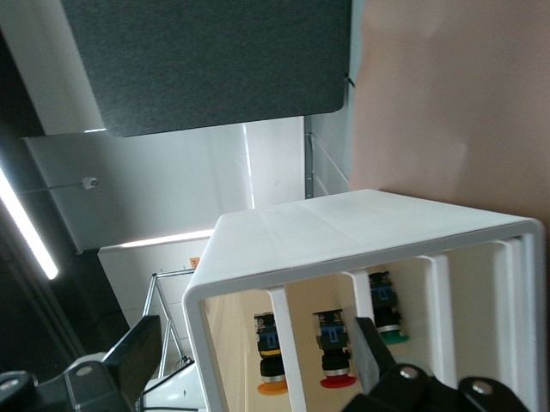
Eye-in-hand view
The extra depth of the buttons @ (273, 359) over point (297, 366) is 0.07 metres.
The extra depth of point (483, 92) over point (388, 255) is 0.07 metres.
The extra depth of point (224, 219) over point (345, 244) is 0.25 metres.
